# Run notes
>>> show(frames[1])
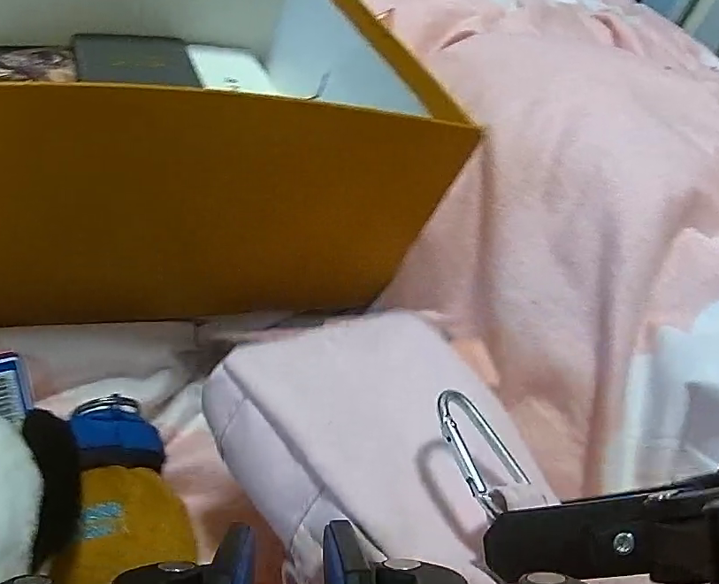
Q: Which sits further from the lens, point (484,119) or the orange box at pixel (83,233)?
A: Point (484,119)
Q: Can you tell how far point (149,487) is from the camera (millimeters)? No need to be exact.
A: Around 195 millimetres
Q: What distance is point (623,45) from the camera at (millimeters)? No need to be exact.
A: Around 610 millimetres
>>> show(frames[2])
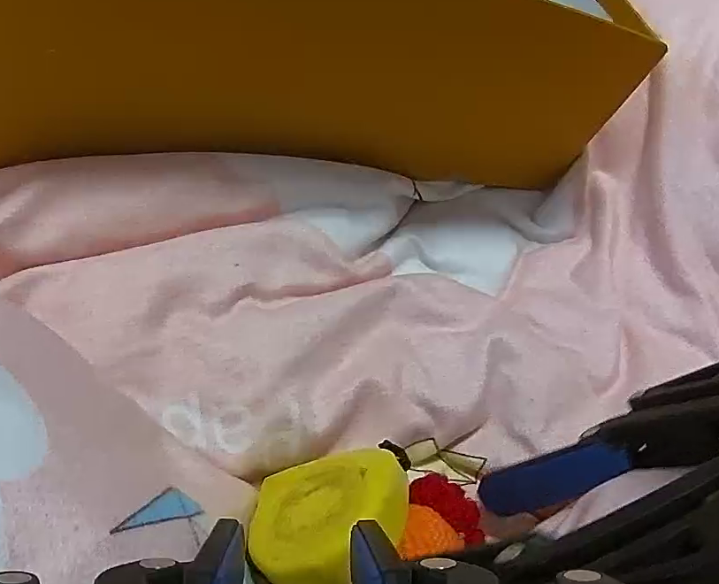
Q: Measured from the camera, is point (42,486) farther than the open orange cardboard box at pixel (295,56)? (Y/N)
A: N
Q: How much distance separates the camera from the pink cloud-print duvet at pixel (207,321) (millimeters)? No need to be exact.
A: Around 226 millimetres
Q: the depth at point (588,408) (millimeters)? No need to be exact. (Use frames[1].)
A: Around 288 millimetres
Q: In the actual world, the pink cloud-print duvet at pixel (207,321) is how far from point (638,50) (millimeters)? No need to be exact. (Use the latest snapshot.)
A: Around 224 millimetres
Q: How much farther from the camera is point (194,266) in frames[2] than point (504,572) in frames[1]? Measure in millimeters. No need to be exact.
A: 76 millimetres
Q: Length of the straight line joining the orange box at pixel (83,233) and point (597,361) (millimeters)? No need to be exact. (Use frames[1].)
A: Around 222 millimetres
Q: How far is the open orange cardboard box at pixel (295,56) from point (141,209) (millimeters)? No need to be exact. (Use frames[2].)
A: Around 80 millimetres
